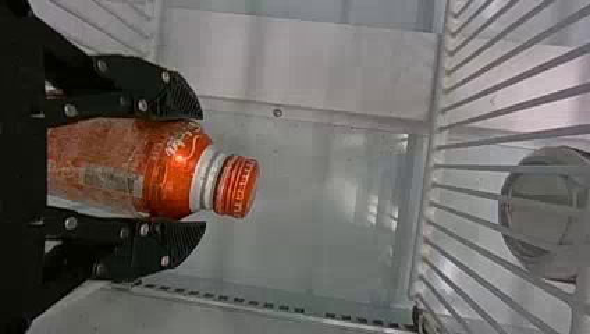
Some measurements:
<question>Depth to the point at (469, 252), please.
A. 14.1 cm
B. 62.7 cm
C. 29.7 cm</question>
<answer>C</answer>
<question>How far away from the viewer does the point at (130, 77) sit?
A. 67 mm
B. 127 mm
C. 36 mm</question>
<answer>B</answer>
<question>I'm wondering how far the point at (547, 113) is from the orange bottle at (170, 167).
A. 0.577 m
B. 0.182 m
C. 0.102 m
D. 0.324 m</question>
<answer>D</answer>
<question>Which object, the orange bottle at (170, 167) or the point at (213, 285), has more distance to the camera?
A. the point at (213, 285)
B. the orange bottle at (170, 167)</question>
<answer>A</answer>
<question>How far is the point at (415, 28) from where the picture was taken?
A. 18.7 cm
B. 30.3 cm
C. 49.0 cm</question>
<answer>B</answer>
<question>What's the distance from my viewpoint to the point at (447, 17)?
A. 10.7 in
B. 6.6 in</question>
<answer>A</answer>
